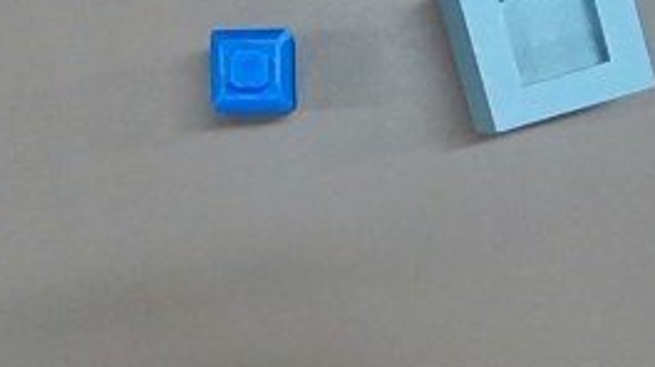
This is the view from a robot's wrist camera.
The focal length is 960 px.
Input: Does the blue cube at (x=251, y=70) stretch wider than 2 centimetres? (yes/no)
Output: yes
